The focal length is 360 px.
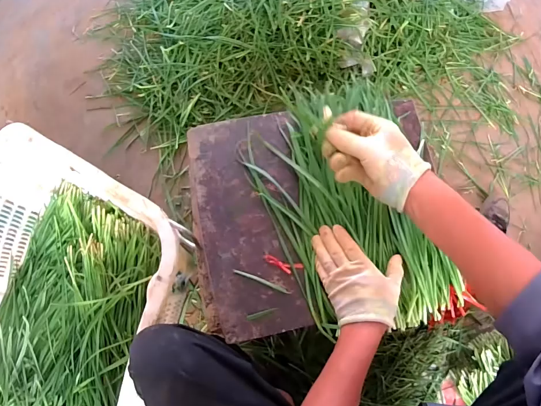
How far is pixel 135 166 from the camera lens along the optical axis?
90.1cm

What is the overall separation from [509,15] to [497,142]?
2.143 ft

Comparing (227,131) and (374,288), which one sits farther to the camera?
(227,131)

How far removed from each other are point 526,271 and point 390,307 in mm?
213

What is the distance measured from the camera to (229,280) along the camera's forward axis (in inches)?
22.08

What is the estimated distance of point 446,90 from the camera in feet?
3.102

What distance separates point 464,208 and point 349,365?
0.255m

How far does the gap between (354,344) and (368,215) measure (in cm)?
19.8

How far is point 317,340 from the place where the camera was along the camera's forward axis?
719 mm

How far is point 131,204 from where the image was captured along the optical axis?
0.508 meters

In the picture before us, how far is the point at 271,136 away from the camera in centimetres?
61.7

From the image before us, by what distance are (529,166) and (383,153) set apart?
2.838 feet

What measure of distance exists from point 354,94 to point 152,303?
18.82 inches

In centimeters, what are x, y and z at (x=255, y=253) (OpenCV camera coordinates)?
(-2.6, 8.0, 57.1)

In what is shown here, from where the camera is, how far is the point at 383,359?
732mm

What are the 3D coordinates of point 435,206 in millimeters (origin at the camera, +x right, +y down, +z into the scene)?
(179, 5, 357)

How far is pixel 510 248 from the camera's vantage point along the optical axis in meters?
0.319

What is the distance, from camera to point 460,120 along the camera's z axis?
921 mm

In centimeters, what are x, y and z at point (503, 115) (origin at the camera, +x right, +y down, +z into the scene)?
(73.3, -28.8, 93.2)
